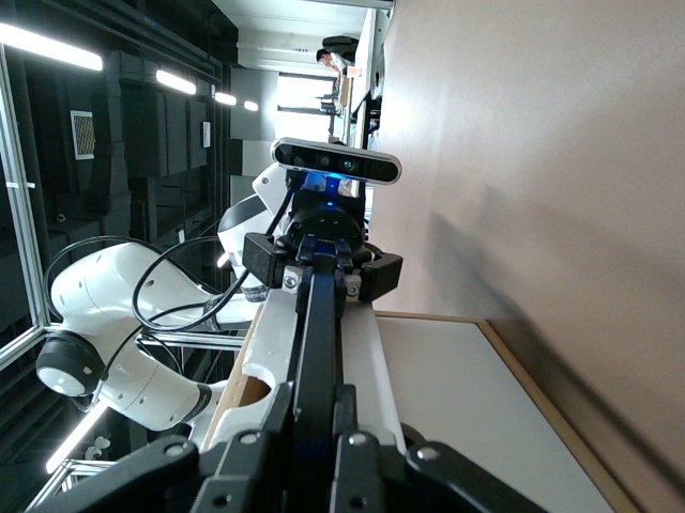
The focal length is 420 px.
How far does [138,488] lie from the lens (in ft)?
0.317

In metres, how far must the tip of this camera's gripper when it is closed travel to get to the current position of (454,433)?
0.104

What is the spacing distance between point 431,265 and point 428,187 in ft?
0.428

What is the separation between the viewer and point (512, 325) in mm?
331

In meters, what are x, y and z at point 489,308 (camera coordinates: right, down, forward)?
(0.132, 0.046, 0.377)

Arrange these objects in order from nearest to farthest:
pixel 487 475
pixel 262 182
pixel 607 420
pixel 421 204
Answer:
1. pixel 487 475
2. pixel 607 420
3. pixel 262 182
4. pixel 421 204

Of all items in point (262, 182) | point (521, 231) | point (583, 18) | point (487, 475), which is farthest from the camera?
point (262, 182)

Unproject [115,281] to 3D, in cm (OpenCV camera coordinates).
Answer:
(-30.9, 3.1, 55.2)

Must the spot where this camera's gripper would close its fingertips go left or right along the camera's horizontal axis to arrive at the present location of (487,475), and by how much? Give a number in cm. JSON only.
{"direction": "right", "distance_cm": 4.6}

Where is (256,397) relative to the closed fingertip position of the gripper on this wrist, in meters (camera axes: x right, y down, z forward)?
(-0.035, 0.011, 0.047)

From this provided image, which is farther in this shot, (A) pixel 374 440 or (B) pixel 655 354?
(B) pixel 655 354

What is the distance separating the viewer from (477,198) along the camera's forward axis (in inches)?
16.75

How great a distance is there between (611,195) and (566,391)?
0.396 feet

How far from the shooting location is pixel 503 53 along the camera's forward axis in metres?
0.380

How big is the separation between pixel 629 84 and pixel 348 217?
0.185 metres

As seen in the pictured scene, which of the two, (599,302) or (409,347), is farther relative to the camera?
(409,347)

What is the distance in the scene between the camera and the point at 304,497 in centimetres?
12.1

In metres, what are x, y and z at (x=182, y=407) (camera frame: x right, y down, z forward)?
(-0.305, 0.281, 0.772)

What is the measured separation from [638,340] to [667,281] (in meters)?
0.033

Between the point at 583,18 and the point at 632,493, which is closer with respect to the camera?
the point at 632,493

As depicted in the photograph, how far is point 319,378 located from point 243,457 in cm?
4.8

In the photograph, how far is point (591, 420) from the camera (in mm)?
229

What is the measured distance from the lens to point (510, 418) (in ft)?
0.805

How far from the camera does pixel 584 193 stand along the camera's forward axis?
247 mm

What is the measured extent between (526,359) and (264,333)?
19.6cm

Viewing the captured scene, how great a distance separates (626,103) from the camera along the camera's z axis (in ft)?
0.711

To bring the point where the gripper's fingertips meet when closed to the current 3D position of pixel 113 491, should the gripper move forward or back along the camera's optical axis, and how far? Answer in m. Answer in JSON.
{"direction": "back", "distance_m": 0.069}
